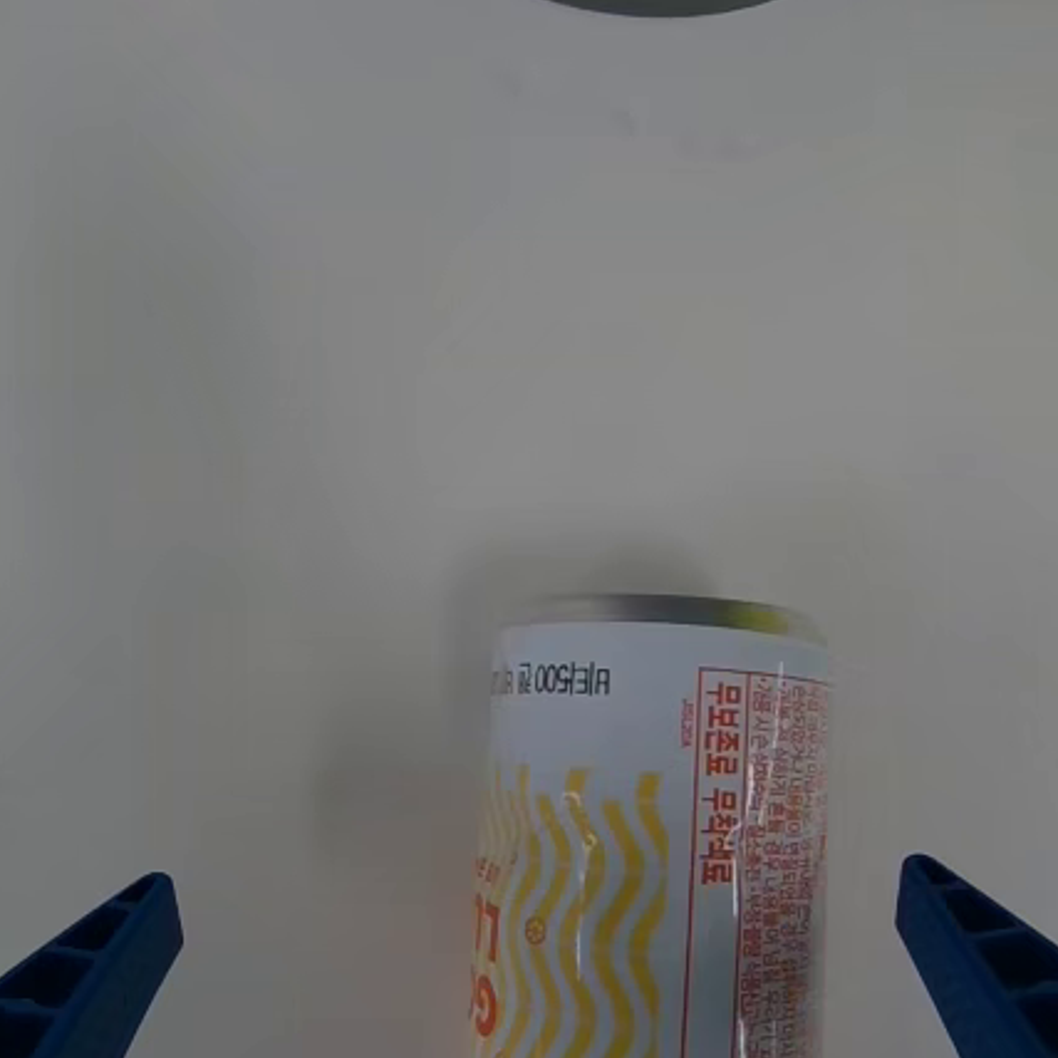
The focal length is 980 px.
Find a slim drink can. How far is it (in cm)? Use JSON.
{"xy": [638, 987], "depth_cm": 12.3}
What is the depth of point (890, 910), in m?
0.18
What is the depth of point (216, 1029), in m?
0.16
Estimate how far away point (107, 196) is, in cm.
17.5
